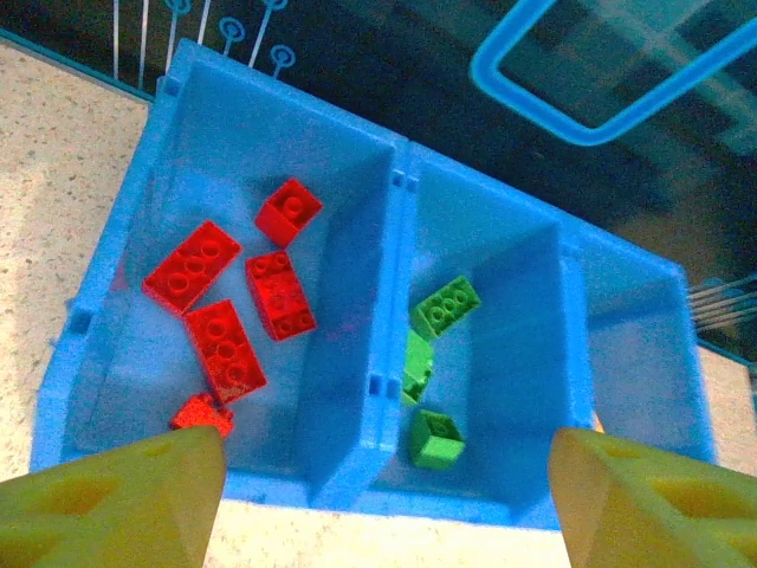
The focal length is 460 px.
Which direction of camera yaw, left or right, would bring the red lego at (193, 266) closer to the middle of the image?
Left.
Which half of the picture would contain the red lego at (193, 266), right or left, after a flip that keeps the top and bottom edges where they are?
Right.
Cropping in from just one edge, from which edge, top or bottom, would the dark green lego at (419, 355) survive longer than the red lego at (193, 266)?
Top.
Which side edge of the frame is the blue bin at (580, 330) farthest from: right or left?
Left.
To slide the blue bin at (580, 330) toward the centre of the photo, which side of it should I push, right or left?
Right.
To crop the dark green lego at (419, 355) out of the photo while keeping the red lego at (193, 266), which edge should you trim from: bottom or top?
Bottom.
